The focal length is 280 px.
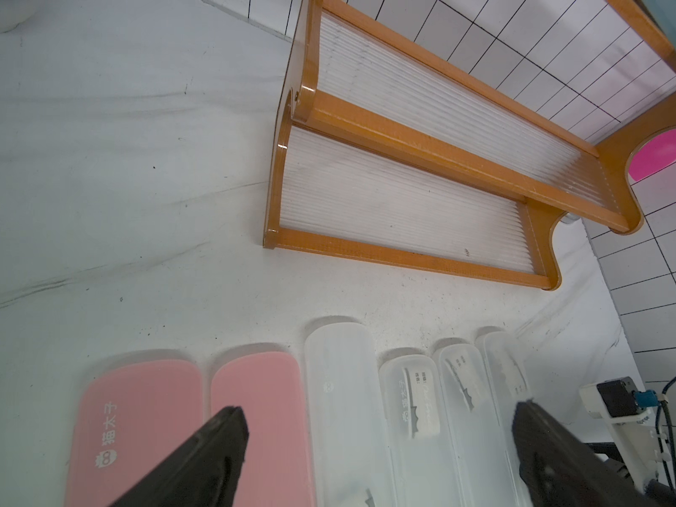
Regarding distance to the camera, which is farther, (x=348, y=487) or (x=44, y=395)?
(x=348, y=487)

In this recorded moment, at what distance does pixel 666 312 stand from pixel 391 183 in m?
0.644

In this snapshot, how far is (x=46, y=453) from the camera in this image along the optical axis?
0.710 feet

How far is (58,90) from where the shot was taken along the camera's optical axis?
0.998 feet

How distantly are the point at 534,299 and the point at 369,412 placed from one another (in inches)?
14.66

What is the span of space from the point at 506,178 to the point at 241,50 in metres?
0.385

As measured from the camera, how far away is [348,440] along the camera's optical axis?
0.928 ft

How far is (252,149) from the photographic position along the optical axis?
36.1 cm

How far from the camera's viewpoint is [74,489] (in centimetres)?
20.5

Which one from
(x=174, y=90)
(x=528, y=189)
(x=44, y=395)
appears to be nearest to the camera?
(x=44, y=395)

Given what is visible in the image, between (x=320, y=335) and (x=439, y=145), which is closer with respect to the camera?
(x=439, y=145)

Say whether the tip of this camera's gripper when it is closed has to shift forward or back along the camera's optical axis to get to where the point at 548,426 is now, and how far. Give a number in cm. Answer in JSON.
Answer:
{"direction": "back", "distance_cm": 2.3}

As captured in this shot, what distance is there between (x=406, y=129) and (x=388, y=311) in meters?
0.203

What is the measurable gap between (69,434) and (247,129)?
0.311 m

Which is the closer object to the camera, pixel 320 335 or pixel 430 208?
pixel 320 335

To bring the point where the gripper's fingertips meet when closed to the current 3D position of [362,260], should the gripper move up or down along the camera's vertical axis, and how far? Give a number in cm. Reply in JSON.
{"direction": "up", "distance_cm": 4.2}

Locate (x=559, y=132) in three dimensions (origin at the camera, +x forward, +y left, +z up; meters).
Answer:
(0.377, -0.320, 0.164)

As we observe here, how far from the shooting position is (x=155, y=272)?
0.907 feet

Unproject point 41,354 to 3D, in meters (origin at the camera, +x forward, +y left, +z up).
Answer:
(0.233, 0.214, -0.069)

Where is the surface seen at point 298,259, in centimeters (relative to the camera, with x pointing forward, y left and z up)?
(33.2, 4.2, -0.7)

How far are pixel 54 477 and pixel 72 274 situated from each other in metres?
0.133

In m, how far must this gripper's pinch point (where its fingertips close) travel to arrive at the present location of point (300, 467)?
0.204

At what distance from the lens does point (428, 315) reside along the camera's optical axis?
0.373 m

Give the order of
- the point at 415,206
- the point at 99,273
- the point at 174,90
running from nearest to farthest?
1. the point at 99,273
2. the point at 174,90
3. the point at 415,206

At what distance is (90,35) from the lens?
1.106 feet

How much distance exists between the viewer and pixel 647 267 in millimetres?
547

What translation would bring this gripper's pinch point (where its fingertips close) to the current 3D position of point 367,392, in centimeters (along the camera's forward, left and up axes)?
(21.1, -2.3, -9.1)
